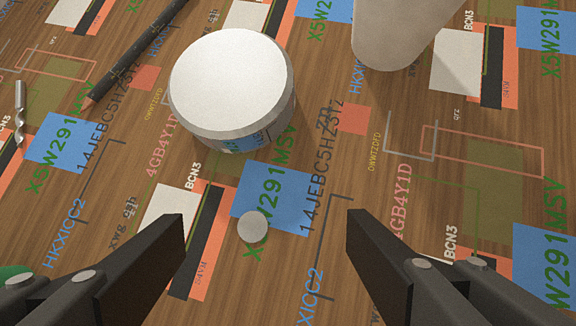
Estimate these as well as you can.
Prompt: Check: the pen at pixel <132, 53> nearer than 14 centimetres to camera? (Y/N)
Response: N

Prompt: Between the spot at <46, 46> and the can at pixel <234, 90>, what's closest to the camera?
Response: the can at pixel <234, 90>

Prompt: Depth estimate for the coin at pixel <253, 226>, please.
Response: about 15.7 centimetres

